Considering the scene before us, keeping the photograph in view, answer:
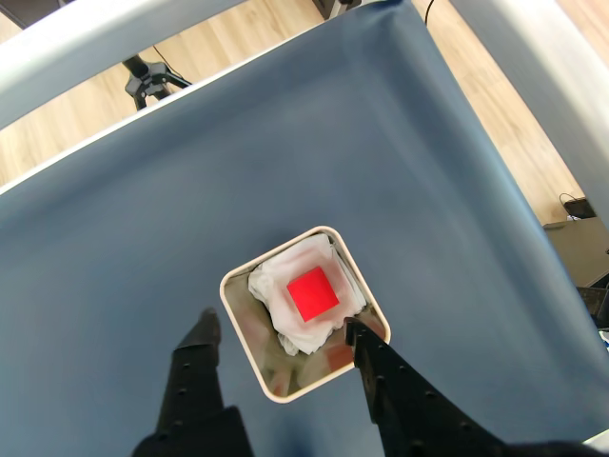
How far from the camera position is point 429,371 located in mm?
198

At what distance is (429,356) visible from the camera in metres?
0.198

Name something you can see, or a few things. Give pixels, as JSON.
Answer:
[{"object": "tan box", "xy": [230, 284]}, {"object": "red cube", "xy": [313, 292]}]
